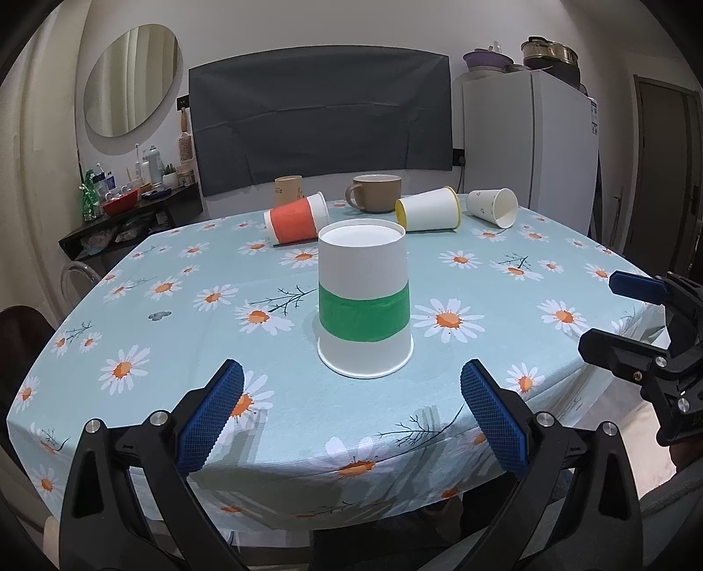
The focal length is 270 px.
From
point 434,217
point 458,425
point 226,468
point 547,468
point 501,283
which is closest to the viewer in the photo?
point 547,468

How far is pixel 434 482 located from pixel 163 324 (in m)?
0.291

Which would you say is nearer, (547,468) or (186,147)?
(547,468)

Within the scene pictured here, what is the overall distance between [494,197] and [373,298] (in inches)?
15.50

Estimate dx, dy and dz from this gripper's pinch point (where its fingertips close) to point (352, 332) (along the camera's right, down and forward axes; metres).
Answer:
(0.001, -0.006, 0.034)

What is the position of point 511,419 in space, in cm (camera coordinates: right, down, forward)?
(5.1, 4.2, 6.8)

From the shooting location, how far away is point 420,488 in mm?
153

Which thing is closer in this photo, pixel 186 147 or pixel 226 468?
pixel 226 468

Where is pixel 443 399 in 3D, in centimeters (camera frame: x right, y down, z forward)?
(5.9, 7.2, 15.5)

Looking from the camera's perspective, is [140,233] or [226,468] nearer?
[226,468]

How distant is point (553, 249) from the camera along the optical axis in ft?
1.172

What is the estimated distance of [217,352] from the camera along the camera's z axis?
20.1 cm

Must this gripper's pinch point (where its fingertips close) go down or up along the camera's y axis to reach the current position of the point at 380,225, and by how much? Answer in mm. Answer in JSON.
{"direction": "up", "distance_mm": 74}

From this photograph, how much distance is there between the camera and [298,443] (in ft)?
0.441

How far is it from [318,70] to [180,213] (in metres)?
0.789

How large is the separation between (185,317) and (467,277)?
0.314 metres

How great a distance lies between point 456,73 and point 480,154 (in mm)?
451

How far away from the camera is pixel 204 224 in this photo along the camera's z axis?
567 millimetres

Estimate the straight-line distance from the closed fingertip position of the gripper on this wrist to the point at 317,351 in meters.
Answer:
0.078

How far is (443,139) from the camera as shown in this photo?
109.6cm

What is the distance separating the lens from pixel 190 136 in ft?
2.851

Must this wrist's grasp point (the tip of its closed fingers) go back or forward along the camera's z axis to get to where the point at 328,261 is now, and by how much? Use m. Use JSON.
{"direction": "forward", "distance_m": 0.023}

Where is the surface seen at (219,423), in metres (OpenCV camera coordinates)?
(-0.049, 0.051, 0.083)

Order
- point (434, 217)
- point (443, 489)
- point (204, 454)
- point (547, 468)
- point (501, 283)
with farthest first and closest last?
point (434, 217), point (501, 283), point (443, 489), point (204, 454), point (547, 468)

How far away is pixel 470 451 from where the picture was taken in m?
0.149

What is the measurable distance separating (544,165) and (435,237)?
0.720 metres

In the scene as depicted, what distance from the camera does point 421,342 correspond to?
20.4 cm
